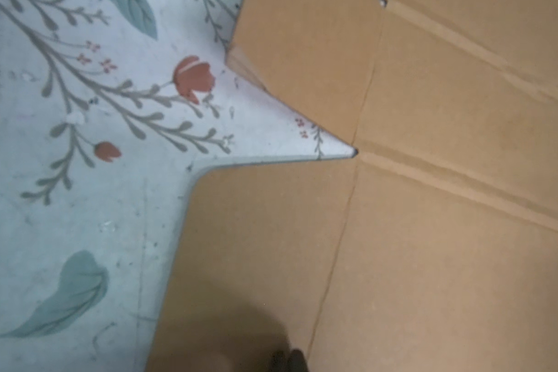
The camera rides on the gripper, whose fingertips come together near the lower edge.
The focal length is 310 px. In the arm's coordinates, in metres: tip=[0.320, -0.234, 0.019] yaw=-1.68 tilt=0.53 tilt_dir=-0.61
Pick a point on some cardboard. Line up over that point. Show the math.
Cardboard: pixel (488, 329)
Going straight down, the gripper lands at: (284, 363)
Gap right in the picture ≈ 0.077 m
Gap up in the picture ≈ 0.002 m
Picture right, in the arm's axes = (cos(yaw), sin(yaw)) = (cos(-1.68), sin(-1.68)) = (-0.109, -0.994)
Picture up, in the arm's axes = (-sin(yaw), cos(yaw)) = (0.994, -0.109)
Move = gap right * picture right + gap up * picture up = 0.077 * (-0.109, -0.994) + 0.002 * (0.994, -0.109) = (-0.006, -0.077) m
Target = tip + move = (0.320, -0.234) + (-0.006, -0.077) = (0.314, -0.311) m
Length of the move = sqrt((-0.006)^2 + (-0.077)^2) = 0.077 m
Lined up before the move (within 0.02 m)? 0.077 >= 0.02, so no
